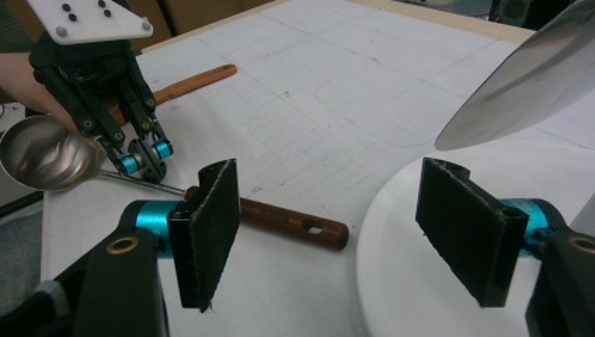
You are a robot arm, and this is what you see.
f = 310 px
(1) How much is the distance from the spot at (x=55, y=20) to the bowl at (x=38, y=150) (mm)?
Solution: 146 mm.
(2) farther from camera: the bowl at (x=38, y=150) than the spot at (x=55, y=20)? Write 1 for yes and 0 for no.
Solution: 1
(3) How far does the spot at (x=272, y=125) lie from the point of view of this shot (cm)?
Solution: 30.7 cm.
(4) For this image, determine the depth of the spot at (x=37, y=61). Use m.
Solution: 0.226 m.
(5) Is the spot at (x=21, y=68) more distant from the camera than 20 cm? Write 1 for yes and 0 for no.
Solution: 1
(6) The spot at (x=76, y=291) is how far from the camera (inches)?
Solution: 2.5 in.
